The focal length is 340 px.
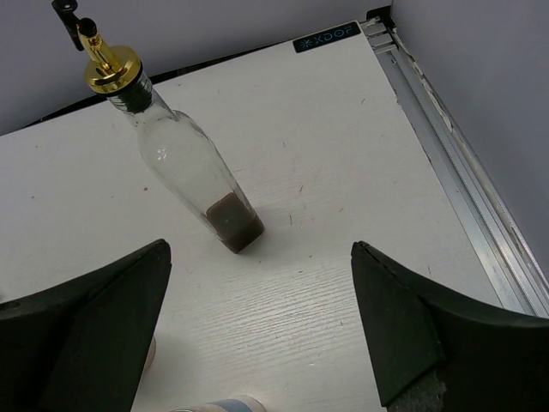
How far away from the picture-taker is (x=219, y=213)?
32.8cm

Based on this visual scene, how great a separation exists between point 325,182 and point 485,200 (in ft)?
0.645

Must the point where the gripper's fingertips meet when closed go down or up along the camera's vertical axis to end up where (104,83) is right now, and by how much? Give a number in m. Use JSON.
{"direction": "up", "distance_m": 0.092}

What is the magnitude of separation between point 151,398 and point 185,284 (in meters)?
0.129

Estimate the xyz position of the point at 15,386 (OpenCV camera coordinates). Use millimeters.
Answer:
(-49, 33, 63)

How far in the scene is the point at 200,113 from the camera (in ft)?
1.781

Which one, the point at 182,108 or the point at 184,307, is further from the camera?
the point at 182,108

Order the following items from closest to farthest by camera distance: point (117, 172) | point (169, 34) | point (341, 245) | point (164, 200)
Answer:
point (341, 245) → point (164, 200) → point (117, 172) → point (169, 34)

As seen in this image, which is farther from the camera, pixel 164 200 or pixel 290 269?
pixel 164 200

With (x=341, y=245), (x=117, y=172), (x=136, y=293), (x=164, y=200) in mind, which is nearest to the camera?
(x=136, y=293)

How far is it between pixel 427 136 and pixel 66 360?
1.563ft

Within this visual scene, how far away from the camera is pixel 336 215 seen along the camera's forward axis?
0.416 meters

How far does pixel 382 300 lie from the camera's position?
109 millimetres

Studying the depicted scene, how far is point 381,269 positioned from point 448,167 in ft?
1.238

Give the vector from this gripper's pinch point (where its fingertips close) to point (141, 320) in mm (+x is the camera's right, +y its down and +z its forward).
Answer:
(-40, 21, -34)

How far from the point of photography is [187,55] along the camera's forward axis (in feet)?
1.974

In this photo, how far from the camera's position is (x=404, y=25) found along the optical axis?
539mm

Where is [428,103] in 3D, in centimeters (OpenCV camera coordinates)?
(22.5, -15.7, 48.7)

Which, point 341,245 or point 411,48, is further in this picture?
point 411,48

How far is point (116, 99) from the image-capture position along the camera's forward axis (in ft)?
0.681

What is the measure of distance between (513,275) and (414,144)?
0.623ft

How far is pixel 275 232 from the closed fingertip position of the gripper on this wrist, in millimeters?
275

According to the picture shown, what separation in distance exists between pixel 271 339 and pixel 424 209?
0.761 feet

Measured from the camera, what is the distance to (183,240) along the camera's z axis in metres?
0.448

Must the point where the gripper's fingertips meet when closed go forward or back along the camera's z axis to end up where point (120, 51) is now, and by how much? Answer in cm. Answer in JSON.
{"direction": "forward", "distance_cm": 5.1}

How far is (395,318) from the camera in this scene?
0.098 metres

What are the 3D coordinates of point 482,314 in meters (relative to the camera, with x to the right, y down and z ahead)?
(0.044, 0.022, 0.071)
